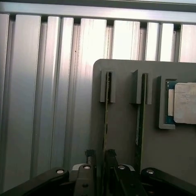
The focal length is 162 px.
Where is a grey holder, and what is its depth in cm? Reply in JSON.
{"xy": [122, 139], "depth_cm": 18.3}
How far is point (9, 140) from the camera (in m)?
0.19
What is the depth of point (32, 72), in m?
0.19
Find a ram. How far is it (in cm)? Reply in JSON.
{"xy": [105, 122], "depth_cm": 16.3}
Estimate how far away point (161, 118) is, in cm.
17.2
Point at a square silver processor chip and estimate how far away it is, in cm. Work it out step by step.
Location: (191, 103)
Endpoints: (194, 82), (194, 123)
Size in the image = 123 - 82 = 41 px
Actual size ~ 4.3 cm
Distance from the camera = focal length * actual size / size in the image = 162 * 4.3 / 41 = 17.0 cm
